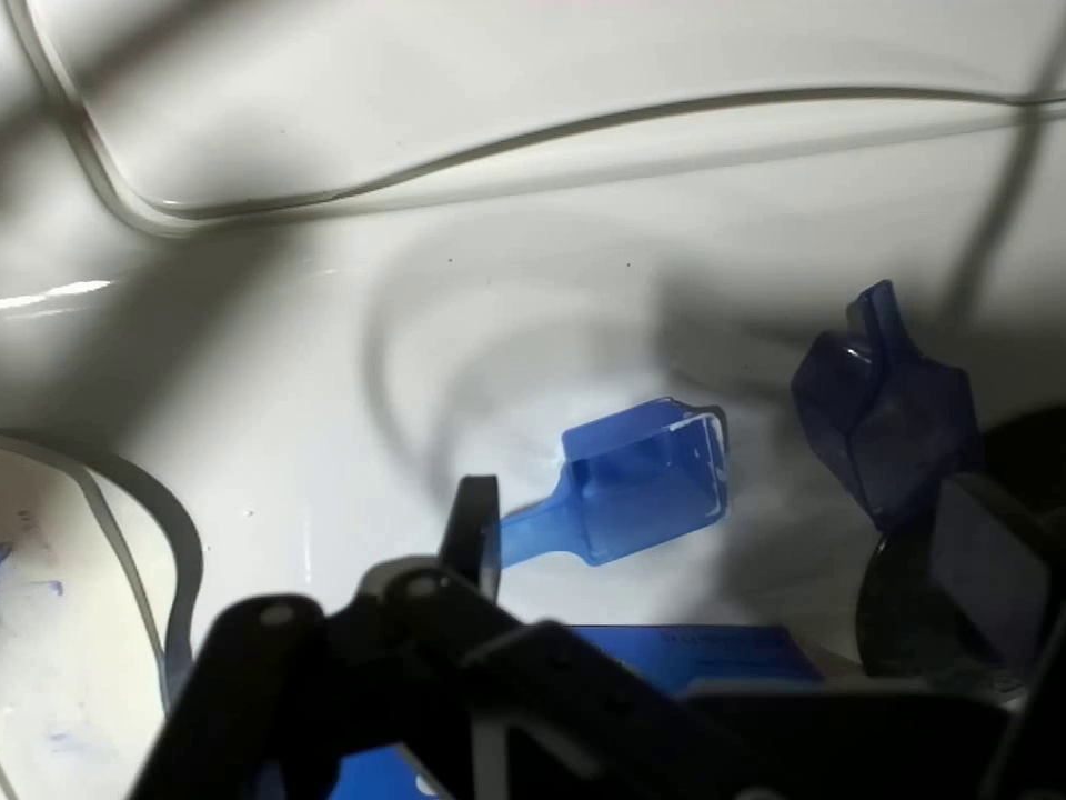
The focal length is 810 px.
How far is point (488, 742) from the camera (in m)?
0.097
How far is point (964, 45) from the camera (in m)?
0.391
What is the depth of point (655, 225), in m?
0.374
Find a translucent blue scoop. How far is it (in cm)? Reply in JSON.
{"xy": [639, 492], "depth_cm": 38.4}
